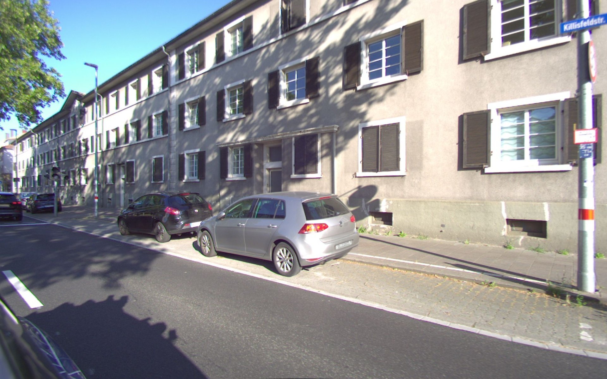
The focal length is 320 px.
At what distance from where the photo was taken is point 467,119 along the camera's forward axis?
832 centimetres

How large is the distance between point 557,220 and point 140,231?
1158 centimetres

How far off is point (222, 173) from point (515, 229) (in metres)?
11.8

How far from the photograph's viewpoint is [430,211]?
8.90 metres

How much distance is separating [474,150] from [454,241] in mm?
2364

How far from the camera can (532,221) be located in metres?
7.57

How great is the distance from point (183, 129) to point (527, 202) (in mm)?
16298

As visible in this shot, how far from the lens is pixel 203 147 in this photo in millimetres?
16603

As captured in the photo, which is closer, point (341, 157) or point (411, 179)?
point (411, 179)

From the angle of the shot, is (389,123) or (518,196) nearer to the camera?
(518,196)

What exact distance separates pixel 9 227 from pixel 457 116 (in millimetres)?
18977

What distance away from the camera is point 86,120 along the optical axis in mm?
30147

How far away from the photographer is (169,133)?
1898 centimetres

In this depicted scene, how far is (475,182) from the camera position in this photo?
8.24 m

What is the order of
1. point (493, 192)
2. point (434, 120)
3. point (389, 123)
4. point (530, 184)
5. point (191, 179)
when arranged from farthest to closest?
point (191, 179)
point (389, 123)
point (434, 120)
point (493, 192)
point (530, 184)

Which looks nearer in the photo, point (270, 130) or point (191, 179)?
point (270, 130)

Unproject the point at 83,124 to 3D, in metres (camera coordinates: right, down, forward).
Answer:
(-20.82, -5.98, 30.51)

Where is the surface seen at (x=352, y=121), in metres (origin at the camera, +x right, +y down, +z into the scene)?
(1.79, -2.21, 10.65)

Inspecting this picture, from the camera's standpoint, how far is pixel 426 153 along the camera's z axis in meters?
9.05

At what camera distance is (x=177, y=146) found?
18.4 m

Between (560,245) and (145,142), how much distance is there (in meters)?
22.1

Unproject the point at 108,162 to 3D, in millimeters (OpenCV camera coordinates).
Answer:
(-15836, -2136, 26213)

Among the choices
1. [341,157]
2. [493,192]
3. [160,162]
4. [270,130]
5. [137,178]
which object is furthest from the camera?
[137,178]
